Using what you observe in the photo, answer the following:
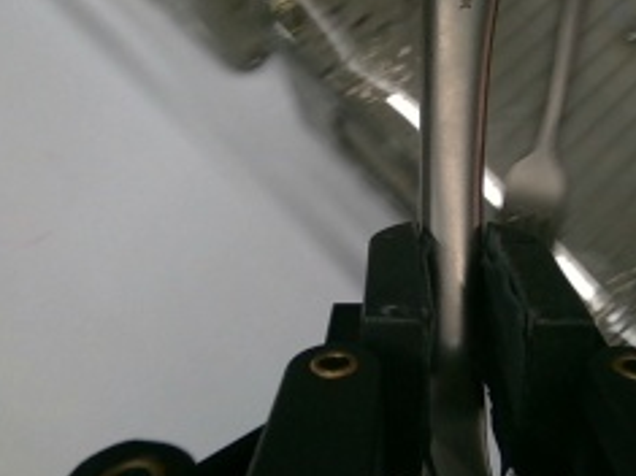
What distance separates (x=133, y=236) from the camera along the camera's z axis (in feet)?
0.792

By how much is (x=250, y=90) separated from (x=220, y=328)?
3.82 inches

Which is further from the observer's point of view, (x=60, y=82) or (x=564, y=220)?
(x=60, y=82)

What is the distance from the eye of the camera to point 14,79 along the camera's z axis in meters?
0.260

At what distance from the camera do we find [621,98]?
0.229 metres

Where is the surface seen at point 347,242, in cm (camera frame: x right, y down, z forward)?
(1.2, 0.2, 23.1)

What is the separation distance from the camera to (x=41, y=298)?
0.241m

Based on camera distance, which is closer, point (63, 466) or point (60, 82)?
point (63, 466)

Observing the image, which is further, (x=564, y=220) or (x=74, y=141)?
(x=74, y=141)

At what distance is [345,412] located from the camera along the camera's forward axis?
0.062 m

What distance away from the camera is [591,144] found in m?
0.226

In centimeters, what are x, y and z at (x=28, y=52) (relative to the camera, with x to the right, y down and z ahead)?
(-12.0, -7.8, 26.2)

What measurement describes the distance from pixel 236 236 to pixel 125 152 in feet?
0.191

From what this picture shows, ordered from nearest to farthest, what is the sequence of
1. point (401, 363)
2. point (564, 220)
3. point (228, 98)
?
point (401, 363), point (564, 220), point (228, 98)

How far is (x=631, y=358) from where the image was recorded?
0.067 meters

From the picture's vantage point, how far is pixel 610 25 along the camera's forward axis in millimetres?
236

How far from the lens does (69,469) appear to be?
0.747 ft

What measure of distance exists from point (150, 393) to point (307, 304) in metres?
0.066

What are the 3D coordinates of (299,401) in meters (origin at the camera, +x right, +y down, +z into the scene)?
(-0.002, 0.018, 0.065)

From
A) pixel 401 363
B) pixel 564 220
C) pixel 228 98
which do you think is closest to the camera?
pixel 401 363

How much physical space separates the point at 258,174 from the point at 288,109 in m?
0.030

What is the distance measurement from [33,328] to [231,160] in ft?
0.322

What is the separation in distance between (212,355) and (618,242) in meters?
0.162
